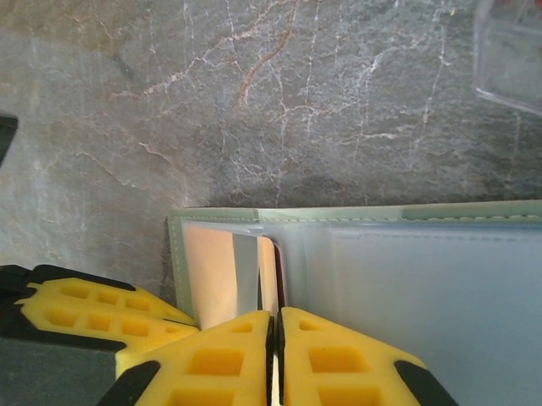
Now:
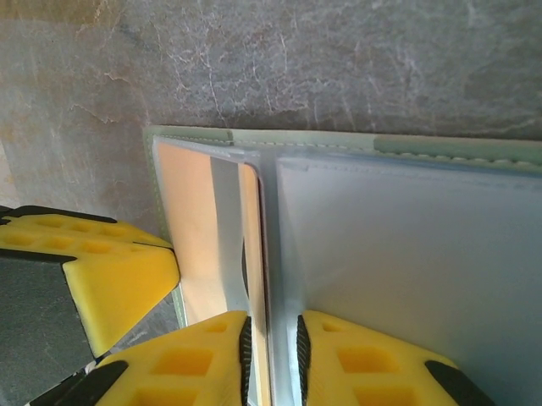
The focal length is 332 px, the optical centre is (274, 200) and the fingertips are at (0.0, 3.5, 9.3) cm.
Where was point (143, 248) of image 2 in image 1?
[175, 327]
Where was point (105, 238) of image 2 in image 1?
[137, 314]
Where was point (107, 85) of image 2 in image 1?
[139, 153]
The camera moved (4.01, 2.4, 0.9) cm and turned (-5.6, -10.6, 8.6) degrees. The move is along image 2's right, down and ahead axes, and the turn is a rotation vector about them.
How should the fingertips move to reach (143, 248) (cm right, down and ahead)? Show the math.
Match in image 1: (175, 327)
Lens distortion: small
Corrected for the turn = (175, 327) rotated by (5.6, 10.6, -8.6) degrees = (257, 296)
Shift in x = 257 - 143 = 114 px
Pixels from centre = 257 - 274 = -17 px
Depth = (focal length * move right - pixels from centre * move ahead) / shift = (332 * 4.01 - (-17) * 0.9) / 114 = (1331.32 - (-15.3)) / 114 = 1346.62 / 114 = 11.8 cm
Right of the camera = (x - centre x) * depth / focal length = (143 - 274) * 11.8 / 332 = -4.7 cm
Down from the camera = (y - centre y) * depth / focal length = (248 - 200) * 11.8 / 332 = 1.7 cm
Offset = (right, down, depth) - fingertips = (-4.7, 1.7, 11.8) - (0.0, 3.5, 9.3) = (-4.7, -1.8, 2.5) cm
Between the fingers? no
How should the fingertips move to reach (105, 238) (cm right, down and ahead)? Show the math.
Match in image 1: (137, 314)
Lens distortion: small
Corrected for the turn = (137, 314) rotated by (5.6, 10.6, -8.6) degrees = (222, 287)
Shift in x = 222 - 105 = 117 px
Pixels from centre = 222 - 274 = -52 px
Depth = (focal length * move right - pixels from centre * move ahead) / shift = (332 * 4.01 - (-52) * 0.9) / 117 = (1331.32 - (-46.8)) / 117 = 1378.12 / 117 = 11.8 cm
Right of the camera = (x - centre x) * depth / focal length = (105 - 274) * 11.8 / 332 = -6.0 cm
Down from the camera = (y - centre y) * depth / focal length = (238 - 200) * 11.8 / 332 = 1.4 cm
Offset = (right, down, depth) - fingertips = (-6.0, 1.4, 11.8) - (0.0, 3.5, 9.3) = (-6.0, -2.1, 2.5) cm
Between the fingers? no
